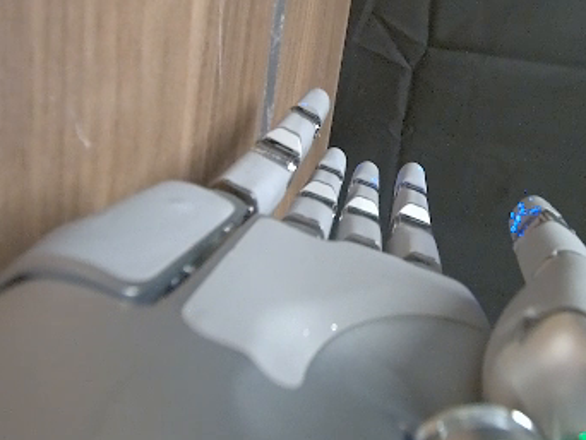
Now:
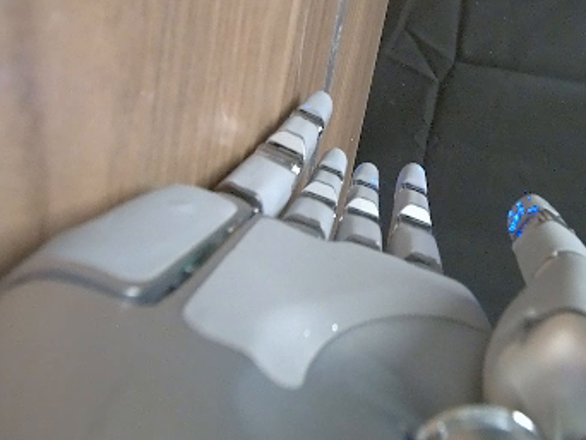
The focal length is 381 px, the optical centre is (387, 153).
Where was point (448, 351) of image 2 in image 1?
on the gripper
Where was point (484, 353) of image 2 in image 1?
on the gripper
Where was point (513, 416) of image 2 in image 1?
on the gripper
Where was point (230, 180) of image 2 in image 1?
on the gripper
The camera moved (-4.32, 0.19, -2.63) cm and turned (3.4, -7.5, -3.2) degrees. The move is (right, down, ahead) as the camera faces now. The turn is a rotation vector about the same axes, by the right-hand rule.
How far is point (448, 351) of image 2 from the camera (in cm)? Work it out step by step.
Match in image 1: it moves with the camera, so can't triangulate
Depth by eye: about 6.3 cm
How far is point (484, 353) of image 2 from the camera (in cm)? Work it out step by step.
Match in image 1: it moves with the camera, so can't triangulate
Depth by eye: about 6.5 cm
